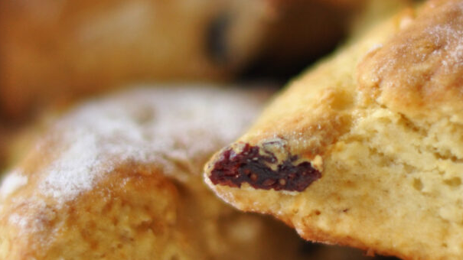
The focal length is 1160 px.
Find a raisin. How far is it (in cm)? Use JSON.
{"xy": [262, 168], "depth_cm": 12.9}
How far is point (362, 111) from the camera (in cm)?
13.2
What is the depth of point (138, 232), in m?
0.137
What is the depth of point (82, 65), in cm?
18.6
